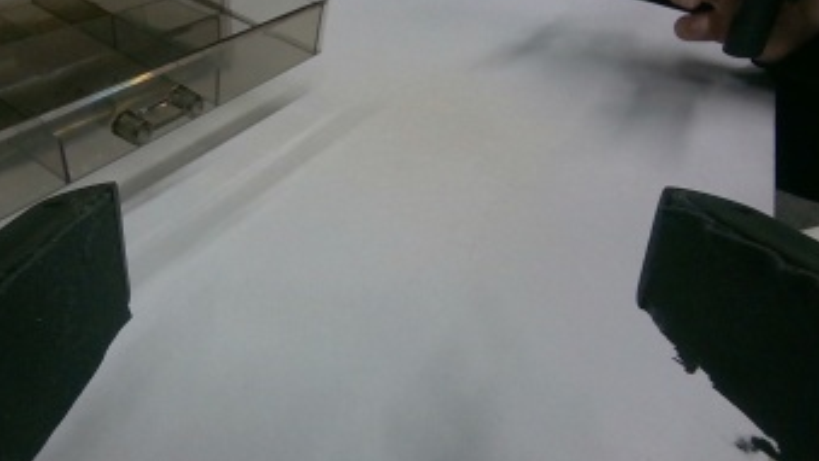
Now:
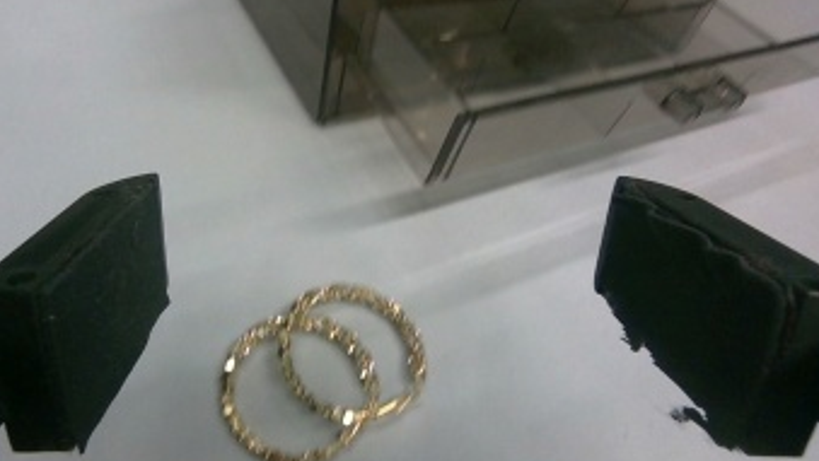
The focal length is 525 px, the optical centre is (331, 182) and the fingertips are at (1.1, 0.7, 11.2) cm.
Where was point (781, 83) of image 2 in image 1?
[283, 68]
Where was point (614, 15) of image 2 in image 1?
[116, 47]
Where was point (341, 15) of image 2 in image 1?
out of view
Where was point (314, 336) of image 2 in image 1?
out of view
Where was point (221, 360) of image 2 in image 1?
out of view
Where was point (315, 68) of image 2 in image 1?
out of view
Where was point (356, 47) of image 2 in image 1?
out of view
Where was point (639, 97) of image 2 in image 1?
[91, 131]
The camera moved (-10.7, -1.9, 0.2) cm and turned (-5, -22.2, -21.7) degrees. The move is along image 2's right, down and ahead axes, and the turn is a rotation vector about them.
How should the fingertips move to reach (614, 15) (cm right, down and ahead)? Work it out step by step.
Same point in image 1: (116, 47)
Lens distortion: small
Corrected for the turn = (116, 47) rotated by (5, 22.2, 21.7) degrees = (393, -24)
Disparity in x = 393 - 614 = -221 px
Pixels from centre = 393 - 331 = 62 px
Depth = (focal length · move right - pixels from centre · move ahead) / disparity = (525 · (-10.7) - 62 · 0.2) / (-221) = (-5617.5 - 12.4) / (-221) = -5629.9 / (-221) = 25.5 cm
Right of the camera ≈ 13.9 cm
Down from the camera ≈ -8.2 cm
Offset = (right, down, depth) - fingertips = (13.9, -8.2, 25.5) - (1.1, 0.7, 11.2) = (12.8, -8.9, 14.3) cm
Between the fingers? no
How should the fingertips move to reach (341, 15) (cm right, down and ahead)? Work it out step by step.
Same point in image 1: out of view, so can't triangulate
Depth by eye ≈ 18.7 cm
Right of the camera = (x - centre x) · depth / focal length = (341 - 331) · 18.7 / 525 = 0.4 cm
Down from the camera = (y - centre y) · depth / focal length = (15 - 182) · 18.7 / 525 = -5.9 cm
Offset = (right, down, depth) - fingertips = (0.4, -5.9, 18.7) - (1.1, 0.7, 11.2) = (-0.7, -6.6, 7.5) cm
Between the fingers? no
